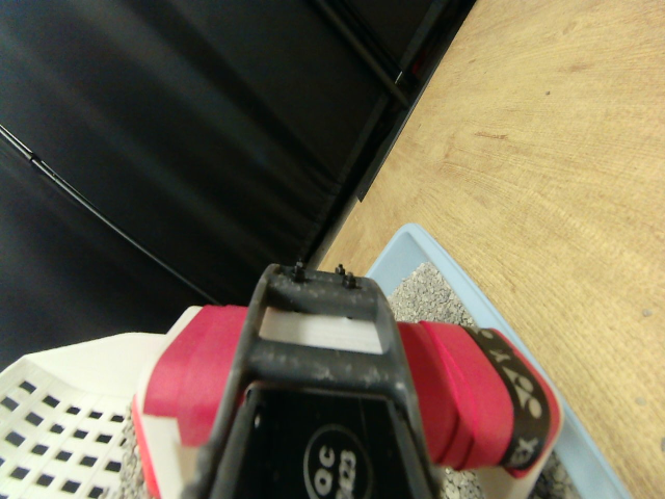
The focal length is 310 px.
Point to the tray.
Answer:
(428,285)

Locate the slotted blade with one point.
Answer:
(52, 428)

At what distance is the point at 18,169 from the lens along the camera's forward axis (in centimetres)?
50.5

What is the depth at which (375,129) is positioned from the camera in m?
0.608

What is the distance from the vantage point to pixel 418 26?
1.798ft

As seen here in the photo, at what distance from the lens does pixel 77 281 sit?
540 millimetres

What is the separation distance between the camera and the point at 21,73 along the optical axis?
47.7 centimetres

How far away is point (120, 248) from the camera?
0.569 metres

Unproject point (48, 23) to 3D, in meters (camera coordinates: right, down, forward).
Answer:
(-0.404, -0.318, 0.468)

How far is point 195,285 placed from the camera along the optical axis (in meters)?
0.616

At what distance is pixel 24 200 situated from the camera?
0.511m
